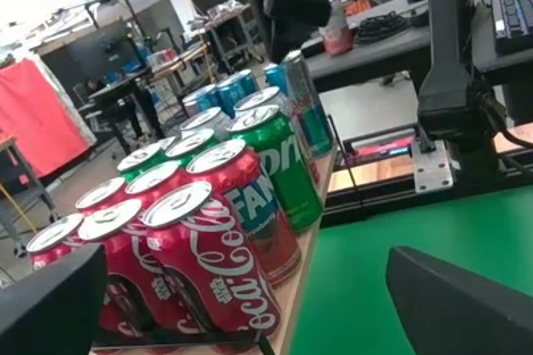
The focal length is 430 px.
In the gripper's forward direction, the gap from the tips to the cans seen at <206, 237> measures 15.4 cm.
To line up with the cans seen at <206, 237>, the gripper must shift left.
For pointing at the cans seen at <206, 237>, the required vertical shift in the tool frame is down.
